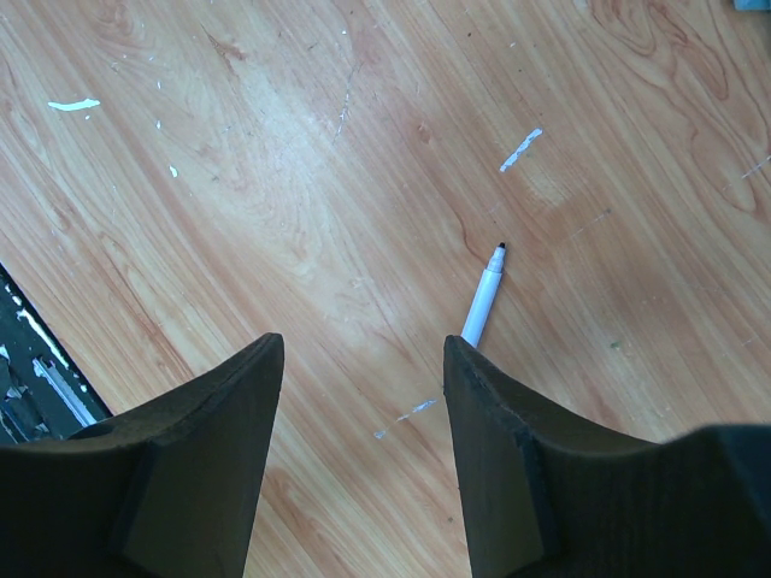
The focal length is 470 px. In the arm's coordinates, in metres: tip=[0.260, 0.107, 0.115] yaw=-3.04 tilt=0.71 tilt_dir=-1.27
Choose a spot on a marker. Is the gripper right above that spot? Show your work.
Marker: at (490, 277)
Spot straight below the gripper: (403, 289)
Error right in the image ≈ 0.044 m
Error up in the image ≈ 0.010 m
Image right, in the arm's axes = (cos(yaw), sin(yaw)) = (cos(-3.04), sin(-3.04)) = (-0.995, -0.101)
Image up, in the arm's axes = (-sin(yaw), cos(yaw)) = (0.101, -0.995)
Move = error right · image right + error up · image up = 0.044 · (-0.995, -0.101) + 0.010 · (0.101, -0.995) = (-0.043, -0.014) m
New position = tip + move = (0.260, 0.107) + (-0.043, -0.014) = (0.217, 0.093) m
Length of the move = √((-0.043)² + (-0.014)²) = 0.045 m
Lined up (within 0.02 m)? 0.045 ≥ 0.02, so no
